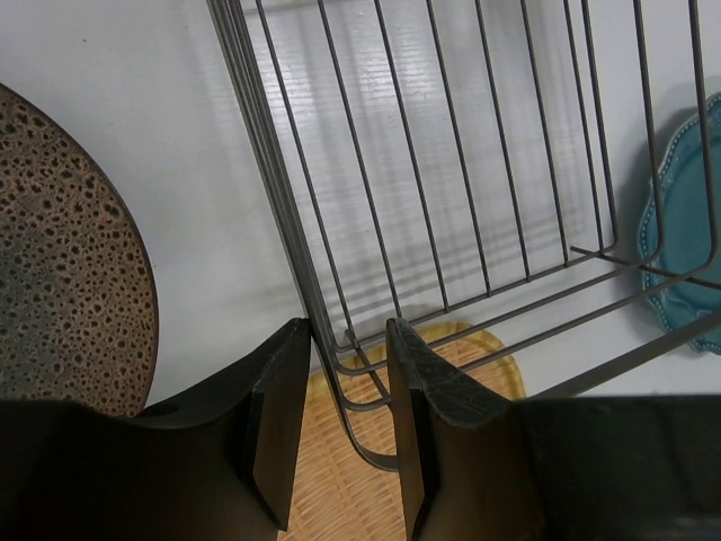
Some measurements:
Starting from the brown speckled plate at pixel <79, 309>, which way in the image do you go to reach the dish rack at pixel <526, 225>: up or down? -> Up.
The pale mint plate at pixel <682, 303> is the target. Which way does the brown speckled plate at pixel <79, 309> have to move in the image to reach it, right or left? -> Right.
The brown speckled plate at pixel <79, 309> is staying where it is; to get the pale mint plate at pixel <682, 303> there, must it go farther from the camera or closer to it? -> Closer.
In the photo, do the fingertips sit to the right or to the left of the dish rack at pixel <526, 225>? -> Left.
